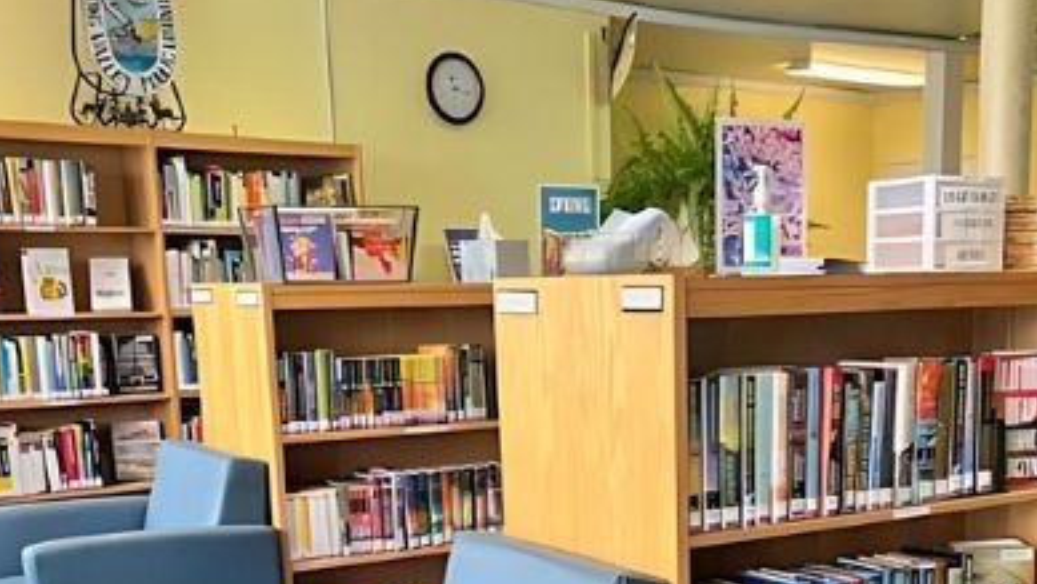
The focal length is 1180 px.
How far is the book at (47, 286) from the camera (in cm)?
481.6
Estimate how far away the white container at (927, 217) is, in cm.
235.9
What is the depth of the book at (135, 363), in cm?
504.7
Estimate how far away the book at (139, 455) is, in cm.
506.6
